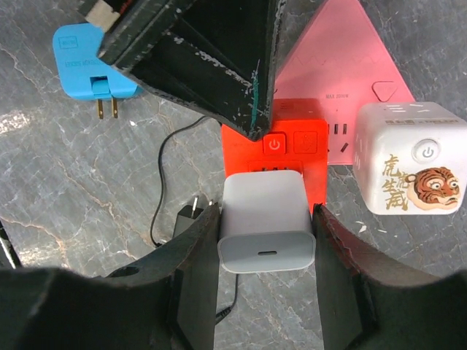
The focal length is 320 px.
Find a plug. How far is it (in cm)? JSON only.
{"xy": [93, 82], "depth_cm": 25.1}
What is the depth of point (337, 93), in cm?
21.8
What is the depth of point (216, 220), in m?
0.12
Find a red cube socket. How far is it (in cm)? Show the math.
Position in the image: (292, 149)
Edges: (223, 155), (327, 155)
Apparent size = 327 − 223 = 104 px
Real size ≈ 5.7 cm
Distance from the camera = focal length × real size ÷ apparent size = 320 × 5.7 ÷ 104 = 17.5 cm
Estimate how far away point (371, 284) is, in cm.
6.3
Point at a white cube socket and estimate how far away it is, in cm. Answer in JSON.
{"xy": [266, 243], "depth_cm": 13.1}
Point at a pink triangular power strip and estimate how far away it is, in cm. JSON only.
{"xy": [339, 71], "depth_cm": 21.2}
